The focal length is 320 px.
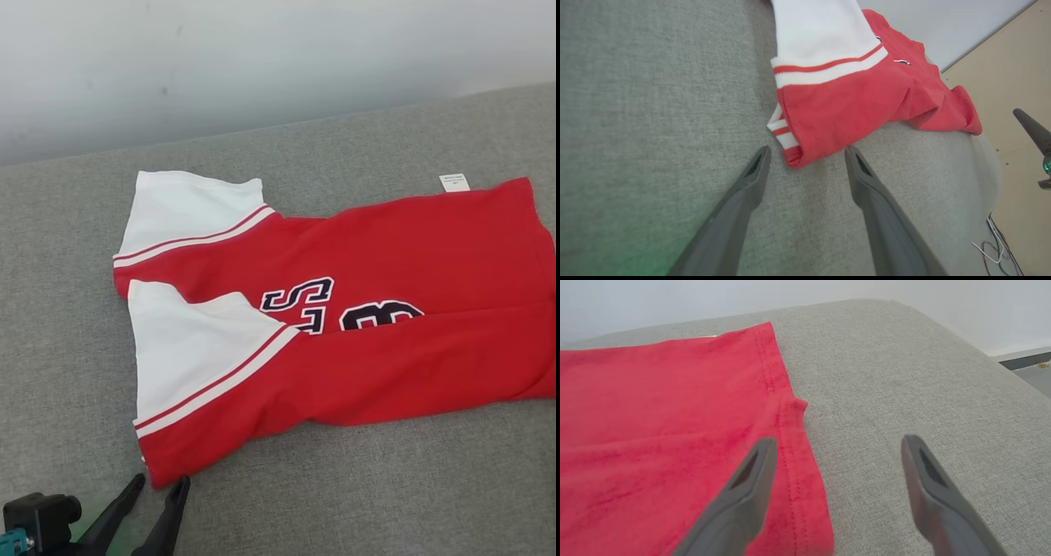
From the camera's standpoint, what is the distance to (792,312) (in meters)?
0.386

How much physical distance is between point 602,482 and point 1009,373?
12.59 inches

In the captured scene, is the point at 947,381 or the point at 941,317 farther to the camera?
the point at 941,317

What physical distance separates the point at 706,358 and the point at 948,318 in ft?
2.033

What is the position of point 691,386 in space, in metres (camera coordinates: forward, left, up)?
(0.254, 0.087, 0.025)

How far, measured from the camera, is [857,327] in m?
0.344

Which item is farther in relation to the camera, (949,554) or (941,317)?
(941,317)

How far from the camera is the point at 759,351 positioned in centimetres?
28.3

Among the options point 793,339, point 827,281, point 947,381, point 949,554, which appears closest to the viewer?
point 949,554

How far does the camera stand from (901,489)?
0.575 feet

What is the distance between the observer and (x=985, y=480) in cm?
17.7

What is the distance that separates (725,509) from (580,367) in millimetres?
266

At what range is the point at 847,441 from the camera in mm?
204

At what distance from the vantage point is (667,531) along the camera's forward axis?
0.159 m

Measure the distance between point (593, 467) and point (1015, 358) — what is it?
0.998 m

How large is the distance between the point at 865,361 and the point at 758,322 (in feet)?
0.461

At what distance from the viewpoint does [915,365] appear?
0.277 m

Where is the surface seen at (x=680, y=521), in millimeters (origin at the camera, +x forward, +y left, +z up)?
(163, 60, -51)

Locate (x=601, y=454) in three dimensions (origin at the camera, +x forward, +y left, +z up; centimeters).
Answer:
(19.5, 11.6, -2.1)

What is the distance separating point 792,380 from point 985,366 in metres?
0.182

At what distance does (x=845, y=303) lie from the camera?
0.414m

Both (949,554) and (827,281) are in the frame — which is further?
(827,281)

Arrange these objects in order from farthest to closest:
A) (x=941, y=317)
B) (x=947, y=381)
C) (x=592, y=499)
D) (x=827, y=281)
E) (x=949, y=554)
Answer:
(x=941, y=317), (x=827, y=281), (x=947, y=381), (x=592, y=499), (x=949, y=554)
